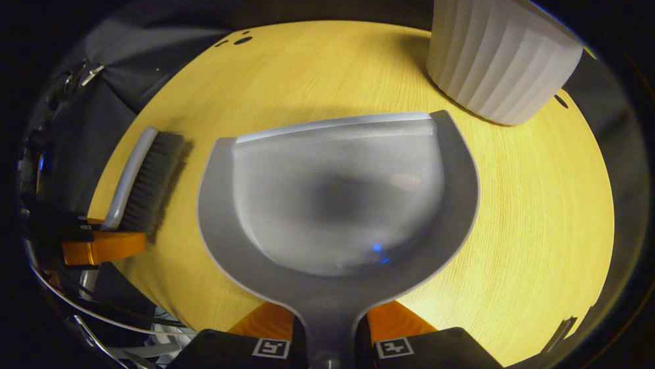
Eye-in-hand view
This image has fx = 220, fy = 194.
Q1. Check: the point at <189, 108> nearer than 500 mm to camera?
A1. yep

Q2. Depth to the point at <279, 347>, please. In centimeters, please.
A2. 5.7 cm.

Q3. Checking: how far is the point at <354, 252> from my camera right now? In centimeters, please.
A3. Roughly 14.4 cm from the viewpoint.

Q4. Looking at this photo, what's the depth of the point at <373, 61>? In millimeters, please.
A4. Roughly 264 mm.

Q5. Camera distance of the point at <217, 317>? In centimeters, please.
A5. The camera is 16.0 cm from the point at <217, 317>.

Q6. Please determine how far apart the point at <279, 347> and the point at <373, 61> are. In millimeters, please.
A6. Straight line: 360 mm.

